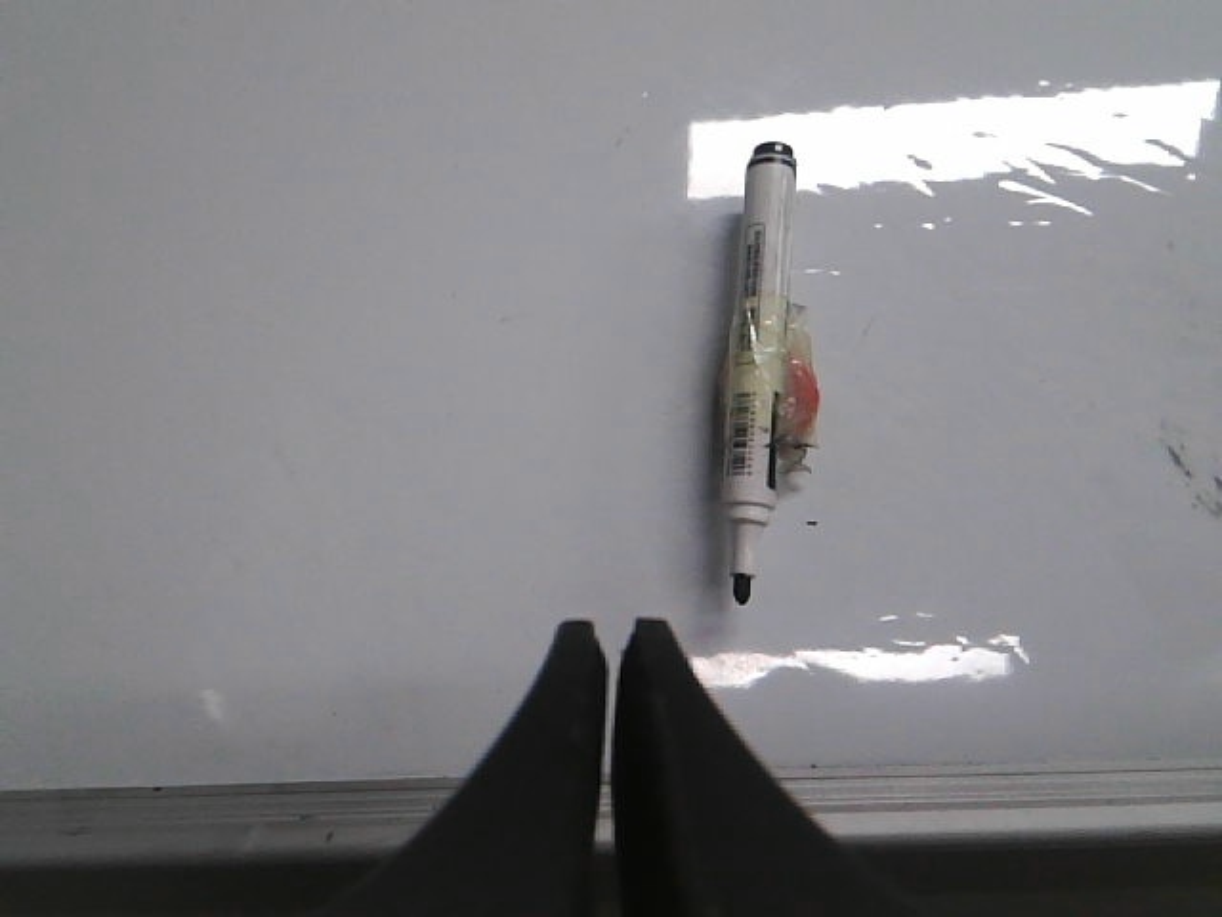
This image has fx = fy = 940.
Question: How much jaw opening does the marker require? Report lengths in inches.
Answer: 0.6 inches wide.

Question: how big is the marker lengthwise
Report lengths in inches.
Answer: It's 5.3 inches long.

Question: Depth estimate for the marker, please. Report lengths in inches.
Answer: I'd estimate 10.5 inches.

